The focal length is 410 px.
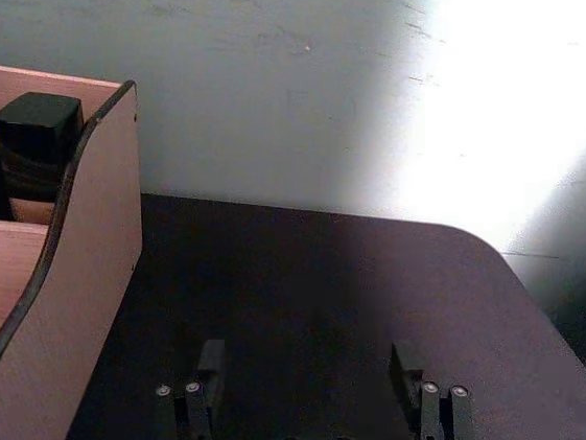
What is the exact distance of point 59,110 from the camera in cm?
18.8

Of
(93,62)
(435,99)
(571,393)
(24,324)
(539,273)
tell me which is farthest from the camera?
(539,273)

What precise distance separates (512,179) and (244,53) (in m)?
0.307

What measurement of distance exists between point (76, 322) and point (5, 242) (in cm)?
5.2

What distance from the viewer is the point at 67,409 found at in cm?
20.7

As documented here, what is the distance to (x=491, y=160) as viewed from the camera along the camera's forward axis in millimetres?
426

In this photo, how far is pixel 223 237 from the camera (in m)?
0.367

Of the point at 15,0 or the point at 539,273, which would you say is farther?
the point at 539,273

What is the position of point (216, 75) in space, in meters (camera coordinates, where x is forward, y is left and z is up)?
(0.358, 0.067, 0.126)

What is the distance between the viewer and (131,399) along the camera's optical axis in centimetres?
23.4

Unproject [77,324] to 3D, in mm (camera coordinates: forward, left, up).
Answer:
(209, 111, -54)

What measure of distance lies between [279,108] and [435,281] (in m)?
0.212

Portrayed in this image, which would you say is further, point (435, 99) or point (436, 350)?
point (435, 99)

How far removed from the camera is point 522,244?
494 millimetres

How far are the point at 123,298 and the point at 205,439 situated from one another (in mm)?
196

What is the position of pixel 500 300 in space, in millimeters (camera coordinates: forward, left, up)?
(365, -185, -72)

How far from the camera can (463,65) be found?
368 mm

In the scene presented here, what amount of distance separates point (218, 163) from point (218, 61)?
0.098 metres

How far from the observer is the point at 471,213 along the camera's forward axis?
0.463m

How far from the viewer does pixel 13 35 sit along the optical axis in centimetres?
32.8

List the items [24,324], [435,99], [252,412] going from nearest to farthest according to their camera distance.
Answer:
[24,324] < [252,412] < [435,99]

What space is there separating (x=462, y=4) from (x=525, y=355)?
287mm

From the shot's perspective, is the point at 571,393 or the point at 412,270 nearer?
the point at 571,393
